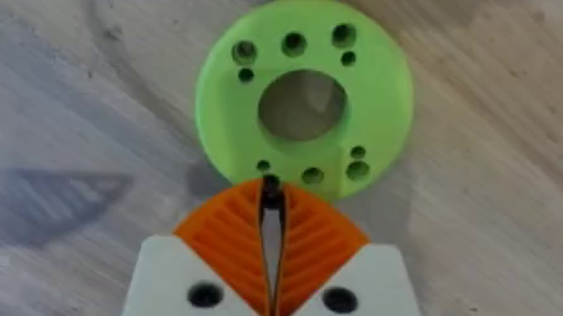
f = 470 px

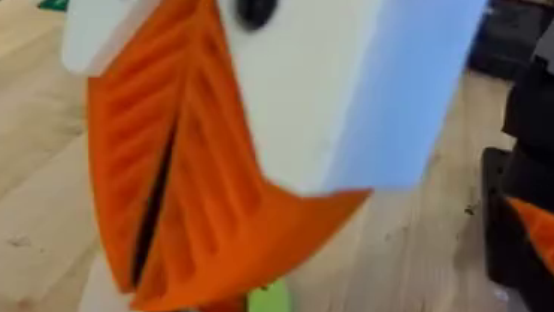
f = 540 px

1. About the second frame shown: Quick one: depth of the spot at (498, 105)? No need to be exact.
Its depth is about 70 centimeters.
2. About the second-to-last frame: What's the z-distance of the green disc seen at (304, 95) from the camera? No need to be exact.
It's roughly 21 centimeters from the lens.
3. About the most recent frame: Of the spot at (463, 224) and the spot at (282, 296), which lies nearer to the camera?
The nearer one is the spot at (282, 296).
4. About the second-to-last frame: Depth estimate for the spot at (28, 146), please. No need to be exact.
The camera is 21 centimeters from the spot at (28, 146).
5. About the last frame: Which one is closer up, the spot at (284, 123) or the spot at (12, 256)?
That would be the spot at (284, 123).
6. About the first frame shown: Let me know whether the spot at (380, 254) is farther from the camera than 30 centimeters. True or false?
false
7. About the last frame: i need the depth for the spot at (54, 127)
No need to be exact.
Roughly 53 centimeters from the viewpoint.
